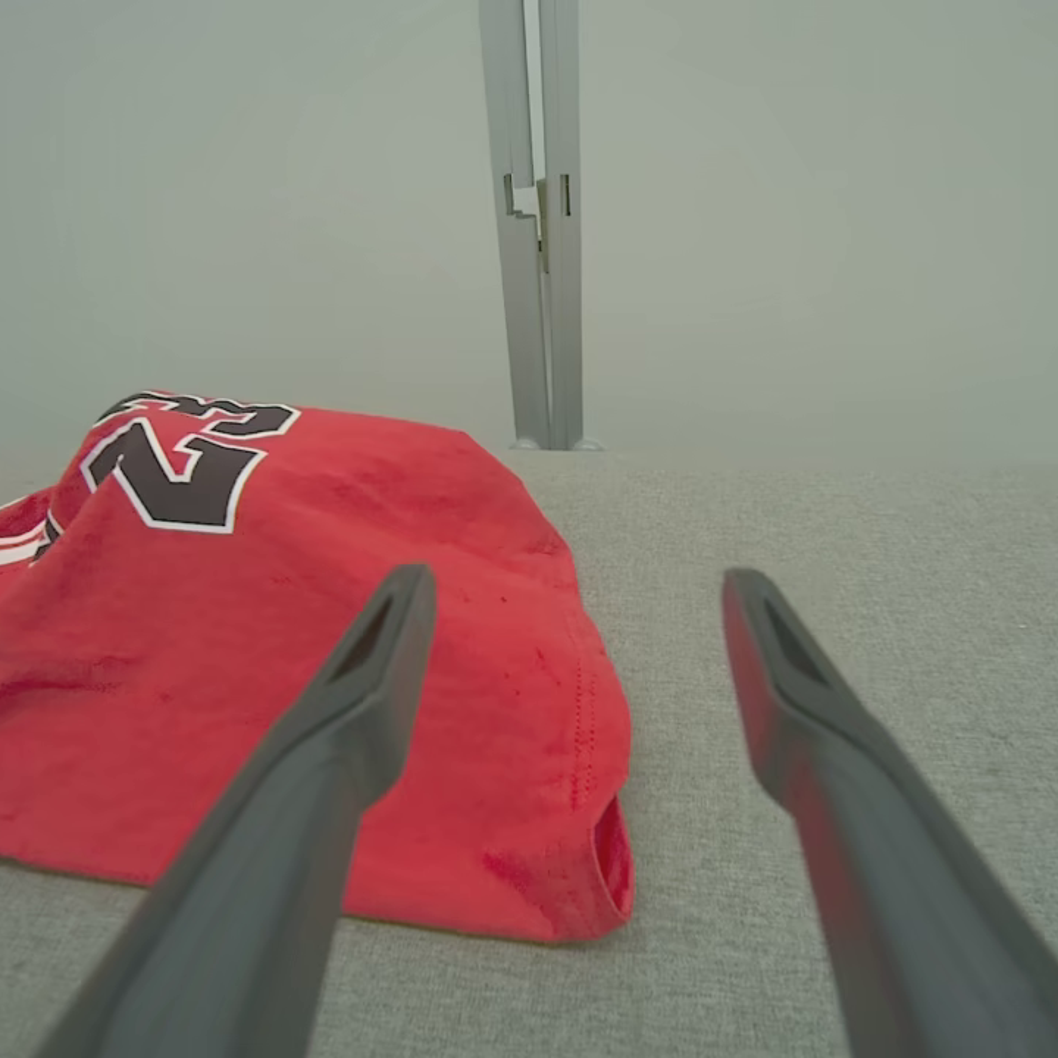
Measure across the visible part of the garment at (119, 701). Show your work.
Actual span ≈ 16.9 cm
Edge pixels: (117, 405), (121, 879)
Span in the image = sqrt((121 - 117)^2 + (879 - 405)^2) = 474 px
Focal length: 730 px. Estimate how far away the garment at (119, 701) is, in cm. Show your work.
Distance = focal length * actual span / span in the image = 730 * 16.9 / 474 = 26.0 cm
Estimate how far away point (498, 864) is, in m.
0.21
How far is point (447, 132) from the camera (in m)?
0.65
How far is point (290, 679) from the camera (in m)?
0.24
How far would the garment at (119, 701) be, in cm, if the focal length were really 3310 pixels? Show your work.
Distance = focal length * actual span / span in the image = 3310 * 16.9 / 474 = 118.0 cm
